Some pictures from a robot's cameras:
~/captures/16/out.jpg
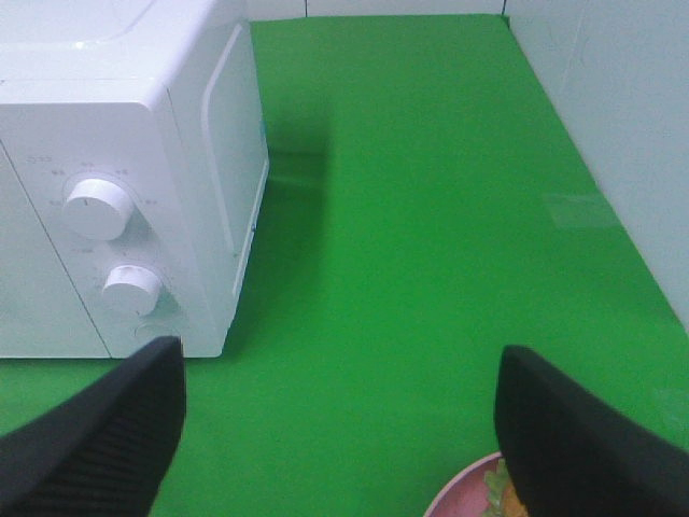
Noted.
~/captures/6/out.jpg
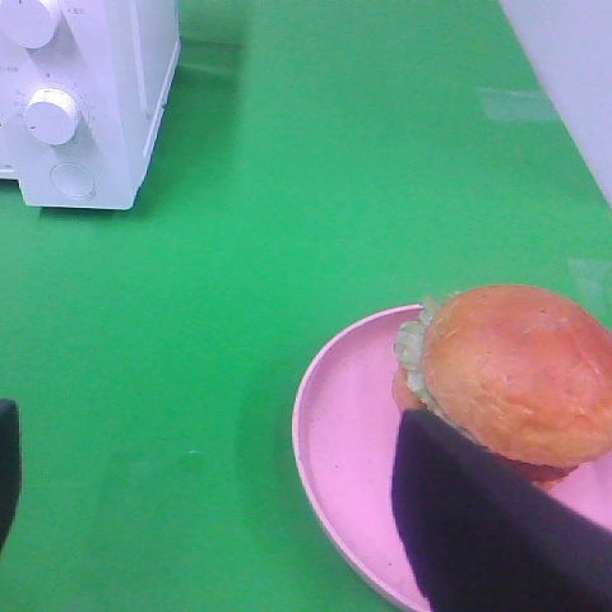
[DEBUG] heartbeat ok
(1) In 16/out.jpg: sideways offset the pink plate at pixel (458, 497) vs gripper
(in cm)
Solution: right: 7.5
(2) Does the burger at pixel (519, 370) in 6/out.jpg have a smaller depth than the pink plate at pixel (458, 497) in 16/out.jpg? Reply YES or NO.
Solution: YES.
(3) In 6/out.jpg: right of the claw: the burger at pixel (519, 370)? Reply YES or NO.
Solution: YES.
